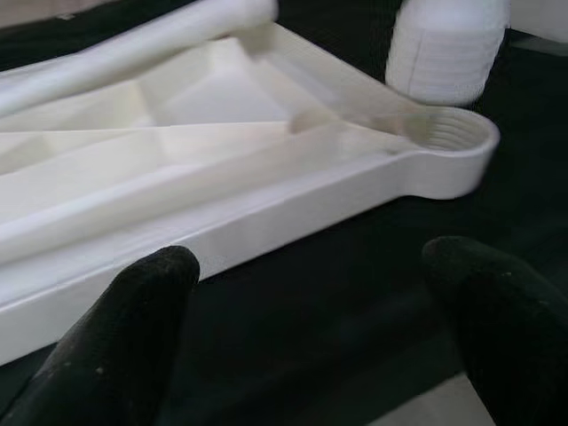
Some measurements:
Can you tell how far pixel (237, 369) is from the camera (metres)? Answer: approximately 0.158 m
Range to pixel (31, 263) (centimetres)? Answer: approximately 16.0 cm
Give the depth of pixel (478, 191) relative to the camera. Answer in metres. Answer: approximately 0.218 m
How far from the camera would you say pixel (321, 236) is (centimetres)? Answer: approximately 20.2 cm
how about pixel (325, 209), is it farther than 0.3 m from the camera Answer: no
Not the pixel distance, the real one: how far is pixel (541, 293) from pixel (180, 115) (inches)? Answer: approximately 11.0 in
